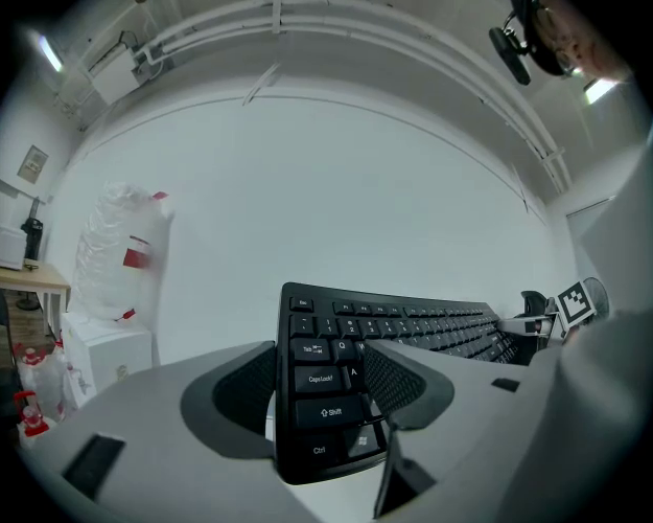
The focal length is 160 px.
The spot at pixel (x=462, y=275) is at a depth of 596 millimeters.
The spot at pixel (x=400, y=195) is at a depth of 624 millimeters.
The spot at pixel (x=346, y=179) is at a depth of 606 millimeters.
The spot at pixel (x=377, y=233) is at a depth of 577 millimeters.
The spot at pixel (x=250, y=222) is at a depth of 535 millimeters.
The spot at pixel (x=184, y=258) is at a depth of 484 millimeters.
